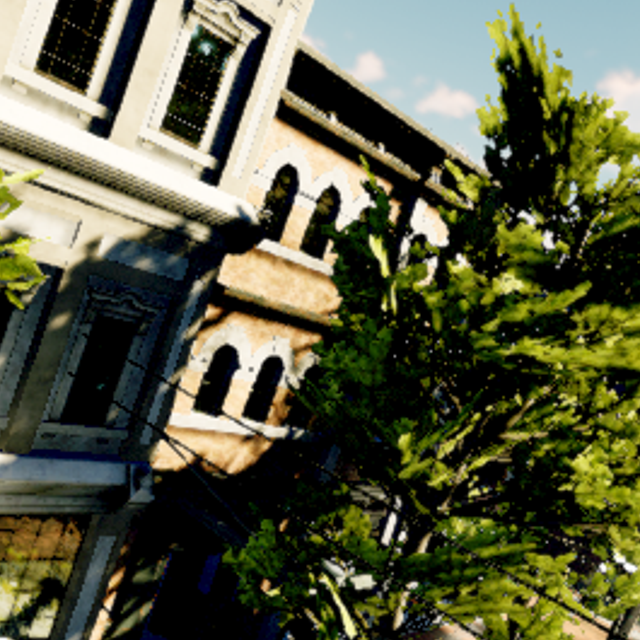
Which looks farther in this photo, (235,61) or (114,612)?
(114,612)

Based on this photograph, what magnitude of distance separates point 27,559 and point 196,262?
429 centimetres

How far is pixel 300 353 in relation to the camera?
12748 millimetres

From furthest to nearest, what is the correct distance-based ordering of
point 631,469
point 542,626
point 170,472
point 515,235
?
point 170,472
point 542,626
point 631,469
point 515,235

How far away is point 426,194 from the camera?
44.3 ft

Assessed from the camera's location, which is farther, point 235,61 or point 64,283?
point 235,61

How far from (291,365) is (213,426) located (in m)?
1.66

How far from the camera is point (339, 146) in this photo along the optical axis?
39.5 feet

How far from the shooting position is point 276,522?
13638mm

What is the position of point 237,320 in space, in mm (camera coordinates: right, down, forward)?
(-1166, 10, 11653)

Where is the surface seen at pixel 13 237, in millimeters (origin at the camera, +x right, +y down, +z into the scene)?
(-3245, -874, 8646)

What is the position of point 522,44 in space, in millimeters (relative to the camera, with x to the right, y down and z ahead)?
(2235, -2987, 8276)

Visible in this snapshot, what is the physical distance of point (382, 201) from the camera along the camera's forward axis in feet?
25.6

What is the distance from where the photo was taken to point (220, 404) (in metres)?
12.0

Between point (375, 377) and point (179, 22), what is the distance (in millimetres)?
4939

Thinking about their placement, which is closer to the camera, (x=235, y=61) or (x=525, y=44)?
(x=525, y=44)

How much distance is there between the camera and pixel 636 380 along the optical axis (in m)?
8.84

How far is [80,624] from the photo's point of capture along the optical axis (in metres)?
10.7

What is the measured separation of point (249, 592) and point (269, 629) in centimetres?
469

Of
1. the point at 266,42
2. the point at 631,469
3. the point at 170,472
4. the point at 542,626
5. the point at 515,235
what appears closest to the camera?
the point at 515,235

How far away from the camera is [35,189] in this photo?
866 cm

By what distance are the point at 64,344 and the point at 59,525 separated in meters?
2.51

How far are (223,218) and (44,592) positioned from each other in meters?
5.38
